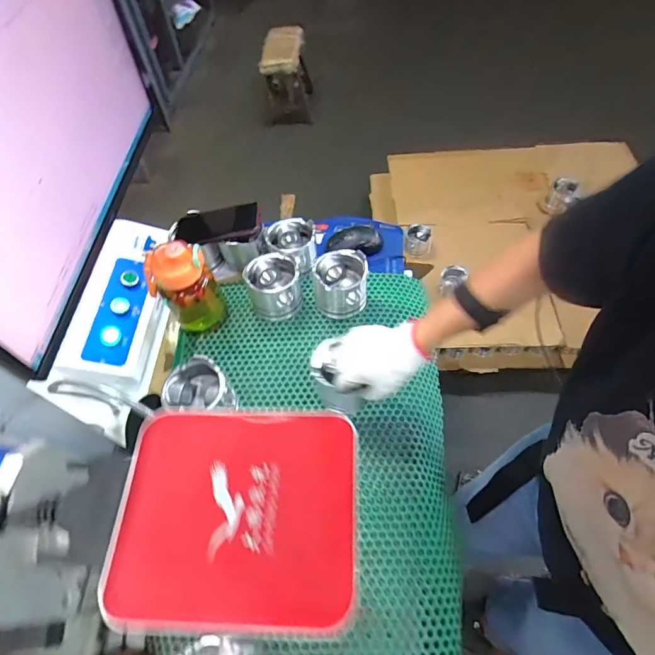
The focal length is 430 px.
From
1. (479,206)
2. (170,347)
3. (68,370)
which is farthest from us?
(479,206)

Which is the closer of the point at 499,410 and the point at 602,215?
the point at 602,215

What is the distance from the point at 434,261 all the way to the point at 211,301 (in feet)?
3.647

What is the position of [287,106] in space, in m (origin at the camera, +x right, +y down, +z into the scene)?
(-0.220, -1.220, 2.362)

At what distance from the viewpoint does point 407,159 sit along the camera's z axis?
1906mm

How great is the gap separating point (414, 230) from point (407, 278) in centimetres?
81.6

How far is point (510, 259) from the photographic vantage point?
1.812 meters

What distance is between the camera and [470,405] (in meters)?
1.496

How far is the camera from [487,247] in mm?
1773

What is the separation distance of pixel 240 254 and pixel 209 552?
25.58 inches

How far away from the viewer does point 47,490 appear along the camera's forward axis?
0.841ft

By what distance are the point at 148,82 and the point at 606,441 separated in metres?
2.553

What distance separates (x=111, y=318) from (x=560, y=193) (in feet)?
5.671

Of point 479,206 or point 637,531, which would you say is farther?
point 479,206

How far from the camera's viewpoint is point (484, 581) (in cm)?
117.6

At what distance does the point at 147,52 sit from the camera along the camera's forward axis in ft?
6.690

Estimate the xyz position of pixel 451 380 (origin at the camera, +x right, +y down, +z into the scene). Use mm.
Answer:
(450, 194, 1559)

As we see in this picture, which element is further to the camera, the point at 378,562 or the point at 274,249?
the point at 274,249

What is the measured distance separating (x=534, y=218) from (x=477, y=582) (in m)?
1.369

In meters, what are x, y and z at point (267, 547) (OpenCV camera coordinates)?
(-0.028, 0.105, 0.205)

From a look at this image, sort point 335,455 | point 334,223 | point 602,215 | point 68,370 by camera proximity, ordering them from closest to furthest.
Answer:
point 335,455 < point 602,215 < point 68,370 < point 334,223

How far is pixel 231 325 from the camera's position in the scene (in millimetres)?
761

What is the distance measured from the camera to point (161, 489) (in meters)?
0.220
